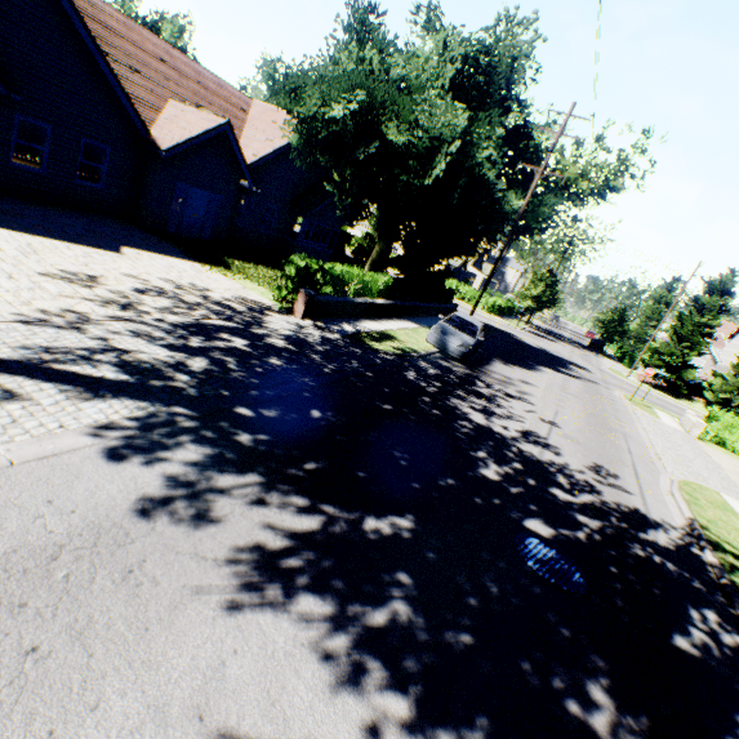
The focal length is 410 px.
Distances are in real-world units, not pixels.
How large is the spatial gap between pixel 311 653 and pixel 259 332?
8.42m

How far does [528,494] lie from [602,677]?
12.4 ft

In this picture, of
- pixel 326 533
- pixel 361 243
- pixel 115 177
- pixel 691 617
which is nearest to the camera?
pixel 326 533

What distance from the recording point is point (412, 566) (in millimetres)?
5263

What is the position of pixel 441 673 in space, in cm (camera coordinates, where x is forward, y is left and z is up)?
(409, -71, -299)

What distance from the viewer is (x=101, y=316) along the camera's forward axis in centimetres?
829

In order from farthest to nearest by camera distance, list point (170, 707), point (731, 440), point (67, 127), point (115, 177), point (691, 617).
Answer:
point (731, 440) > point (115, 177) > point (67, 127) > point (691, 617) > point (170, 707)

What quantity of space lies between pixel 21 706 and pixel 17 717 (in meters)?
0.07

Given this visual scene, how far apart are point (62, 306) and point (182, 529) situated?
20.2 ft

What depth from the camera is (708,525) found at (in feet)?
35.0

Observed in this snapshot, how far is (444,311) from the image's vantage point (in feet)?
92.9

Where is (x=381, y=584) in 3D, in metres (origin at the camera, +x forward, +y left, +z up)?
(4.80, -0.14, -2.49)

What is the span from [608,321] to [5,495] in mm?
68896

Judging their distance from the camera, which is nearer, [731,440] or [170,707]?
[170,707]

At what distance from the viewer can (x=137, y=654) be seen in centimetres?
322

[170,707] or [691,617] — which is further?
[691,617]

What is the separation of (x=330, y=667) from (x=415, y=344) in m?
13.6

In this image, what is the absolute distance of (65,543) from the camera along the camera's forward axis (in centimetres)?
379

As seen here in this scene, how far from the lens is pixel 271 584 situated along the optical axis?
13.9ft

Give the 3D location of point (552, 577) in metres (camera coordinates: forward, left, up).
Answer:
(6.23, -2.75, -3.12)

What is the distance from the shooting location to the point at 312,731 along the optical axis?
321 centimetres

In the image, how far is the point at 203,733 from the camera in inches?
116

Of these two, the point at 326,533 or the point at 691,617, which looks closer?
the point at 326,533
